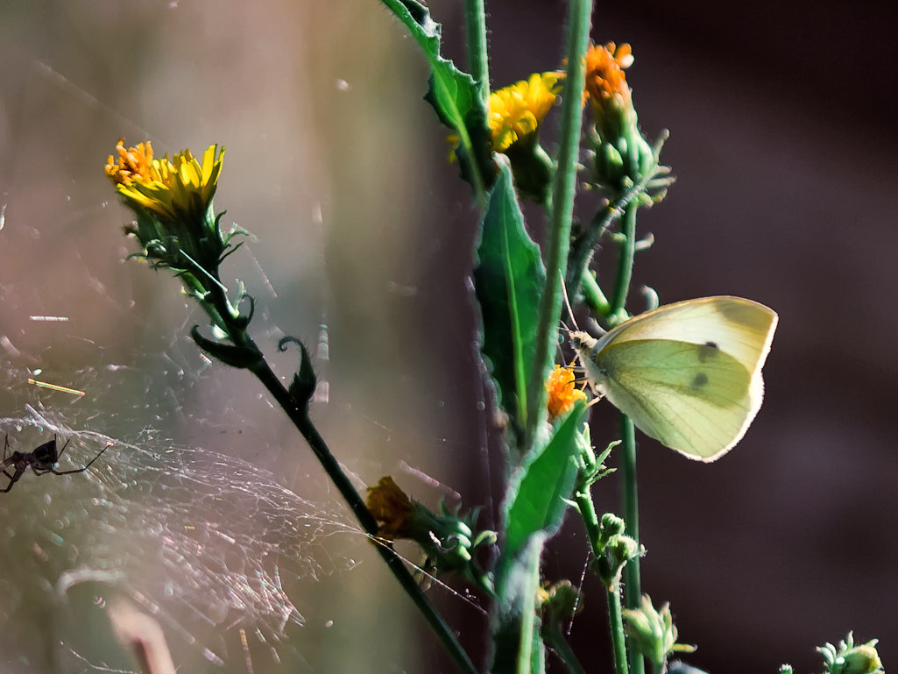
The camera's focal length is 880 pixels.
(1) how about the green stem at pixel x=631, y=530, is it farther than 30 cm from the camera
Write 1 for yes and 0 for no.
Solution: 0
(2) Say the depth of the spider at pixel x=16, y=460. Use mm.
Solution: 146 mm
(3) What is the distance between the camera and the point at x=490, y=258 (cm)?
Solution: 9.6 cm
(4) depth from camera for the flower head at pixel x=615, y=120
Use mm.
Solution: 118 mm
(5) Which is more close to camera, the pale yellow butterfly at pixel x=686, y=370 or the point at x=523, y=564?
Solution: the point at x=523, y=564
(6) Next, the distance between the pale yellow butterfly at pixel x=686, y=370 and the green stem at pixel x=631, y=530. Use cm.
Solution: 3.2 cm
